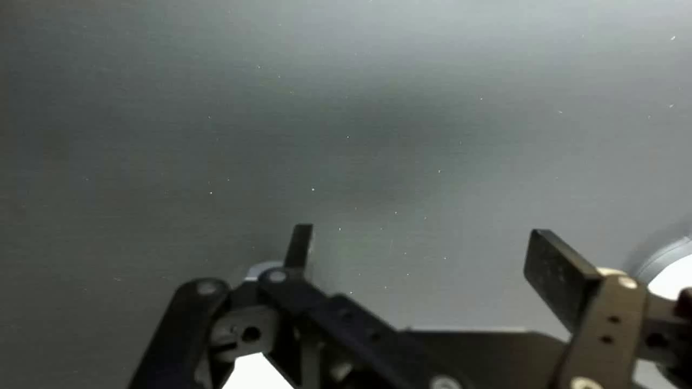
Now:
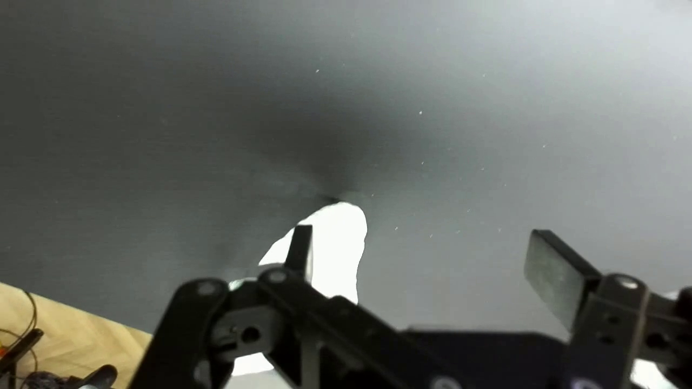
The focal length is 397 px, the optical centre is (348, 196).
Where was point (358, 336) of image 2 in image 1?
on the gripper
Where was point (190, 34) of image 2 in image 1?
[99, 206]
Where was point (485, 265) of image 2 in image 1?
[450, 291]
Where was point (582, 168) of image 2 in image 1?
[486, 173]
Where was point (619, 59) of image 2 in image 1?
[459, 69]
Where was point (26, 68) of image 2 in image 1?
[1, 281]
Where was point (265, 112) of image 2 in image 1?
[187, 240]
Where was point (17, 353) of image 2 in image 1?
out of view
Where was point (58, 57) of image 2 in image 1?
[18, 263]
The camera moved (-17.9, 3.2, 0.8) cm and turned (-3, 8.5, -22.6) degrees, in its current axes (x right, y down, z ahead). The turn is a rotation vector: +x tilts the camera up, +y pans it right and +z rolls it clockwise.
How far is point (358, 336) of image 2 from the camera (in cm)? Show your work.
Match in image 1: it moves with the camera, so can't triangulate
Depth by eye ≈ 8.4 cm
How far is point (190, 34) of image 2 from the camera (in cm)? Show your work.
Match in image 1: (99, 206)
Lens distortion: small
With the camera's turn undone = (99, 206) rotated by (3, -8.5, 22.6) degrees = (29, 65)
Shift in x = 29 - 190 = -161 px
Pixels from centre = 29 - 348 = -319 px
Depth = (focal length · move right - pixels from centre · move ahead) / shift = (397 · (-17.9) - (-319) · 0.8) / (-161) = (-7106.3 - (-255.2)) / (-161) = -6851.1 / (-161) = 42.6 cm
